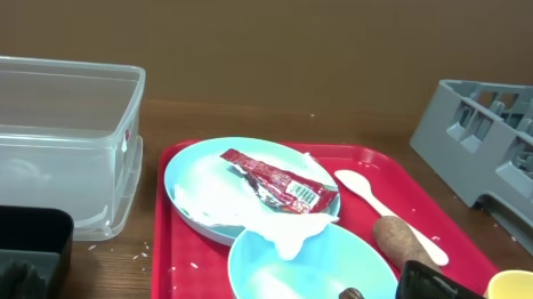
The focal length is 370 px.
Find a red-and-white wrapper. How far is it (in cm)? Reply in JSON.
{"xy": [277, 180], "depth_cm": 39.1}
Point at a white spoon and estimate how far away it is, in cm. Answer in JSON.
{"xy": [364, 185], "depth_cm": 43.6}
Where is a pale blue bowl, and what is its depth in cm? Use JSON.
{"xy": [289, 284], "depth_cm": 30.5}
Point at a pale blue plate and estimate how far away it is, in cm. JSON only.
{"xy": [202, 171], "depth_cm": 42.6}
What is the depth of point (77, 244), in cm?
32.6
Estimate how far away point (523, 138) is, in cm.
37.1
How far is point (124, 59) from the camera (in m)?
0.583
